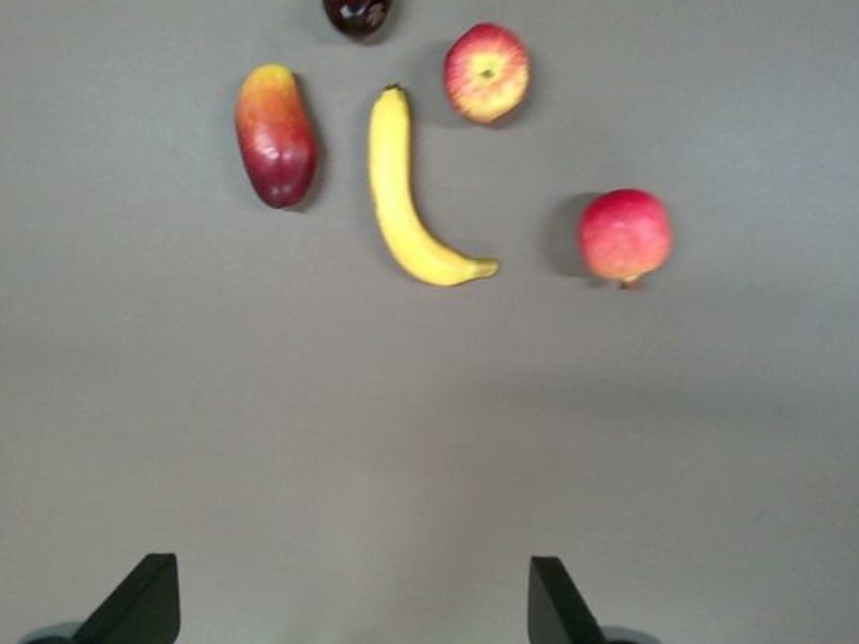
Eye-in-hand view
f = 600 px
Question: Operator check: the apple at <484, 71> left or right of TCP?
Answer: It's right for the apple at <484, 71>.

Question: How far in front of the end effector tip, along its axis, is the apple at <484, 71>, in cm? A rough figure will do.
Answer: Around 34 cm forward.

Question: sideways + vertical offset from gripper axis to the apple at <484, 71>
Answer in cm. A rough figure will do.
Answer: The gripper should go 9 cm right and 27 cm up.

